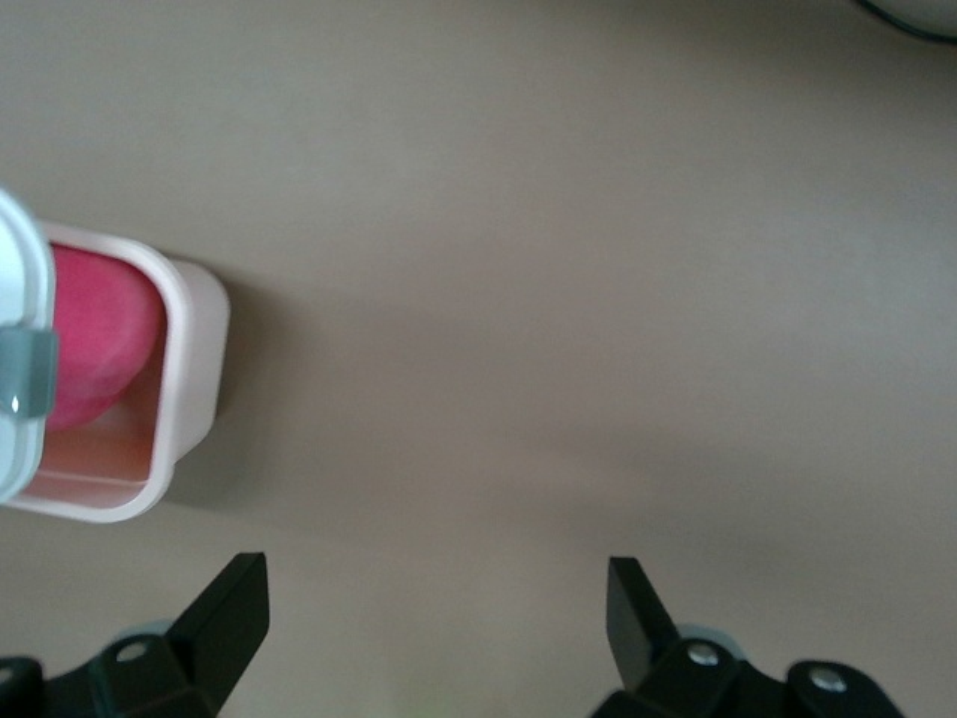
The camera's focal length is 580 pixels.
Question: The box @ column 187, row 376 - right of the hand or not? Answer in JSON.
Answer: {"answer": false}

Question: Is the pink toy @ column 97, row 337 sitting left or right of the fingertips? Answer in JSON.
Answer: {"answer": "left"}

Question: gripper pushed 20 centimeters where it points... still short of the box @ column 187, row 376? Answer in JSON.
Answer: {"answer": true}

Question: what is distance of the pink toy @ column 97, row 337 to the camera
(Unit: centimetres) Answer in JSON.
Answer: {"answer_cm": 44.9}

